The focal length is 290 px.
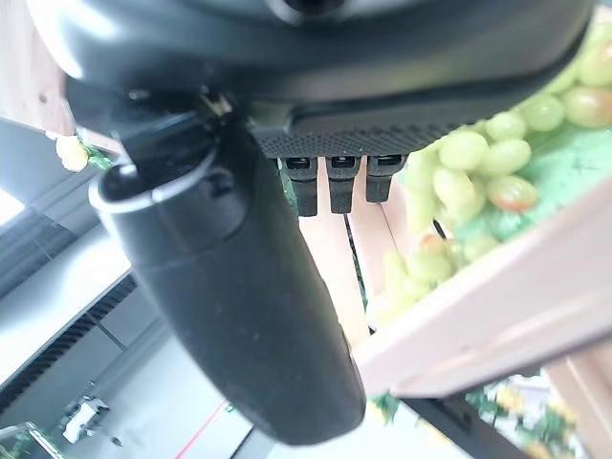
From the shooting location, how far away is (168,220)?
0.049m

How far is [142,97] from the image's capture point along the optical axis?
0.047 metres

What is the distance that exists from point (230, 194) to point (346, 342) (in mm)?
63

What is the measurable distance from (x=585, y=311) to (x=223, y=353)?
0.477 ft

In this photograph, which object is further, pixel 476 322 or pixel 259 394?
pixel 476 322

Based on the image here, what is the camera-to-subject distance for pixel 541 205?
16.5 centimetres

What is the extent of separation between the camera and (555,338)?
138 mm

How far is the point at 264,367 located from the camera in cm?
6.9

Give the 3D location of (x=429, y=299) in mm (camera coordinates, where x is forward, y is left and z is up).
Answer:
(136, -58, -31)

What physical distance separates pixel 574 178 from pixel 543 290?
0.086 metres

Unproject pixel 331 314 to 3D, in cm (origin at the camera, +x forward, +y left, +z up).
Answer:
(7.9, -0.7, -2.2)

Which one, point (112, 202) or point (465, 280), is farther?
point (465, 280)

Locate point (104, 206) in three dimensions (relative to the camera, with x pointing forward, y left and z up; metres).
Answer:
(0.050, 0.033, 0.004)

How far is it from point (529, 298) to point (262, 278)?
121 millimetres

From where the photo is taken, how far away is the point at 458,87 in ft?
0.153

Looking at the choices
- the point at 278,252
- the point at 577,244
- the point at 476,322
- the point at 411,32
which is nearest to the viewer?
the point at 411,32

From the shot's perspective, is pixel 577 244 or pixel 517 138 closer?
pixel 577 244

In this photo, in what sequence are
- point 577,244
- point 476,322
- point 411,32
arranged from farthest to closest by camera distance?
point 476,322 > point 577,244 > point 411,32

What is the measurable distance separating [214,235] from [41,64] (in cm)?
9.9

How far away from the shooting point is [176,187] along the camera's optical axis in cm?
4.7

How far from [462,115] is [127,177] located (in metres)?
0.060

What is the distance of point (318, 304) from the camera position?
0.241ft

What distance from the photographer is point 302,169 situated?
0.431 feet
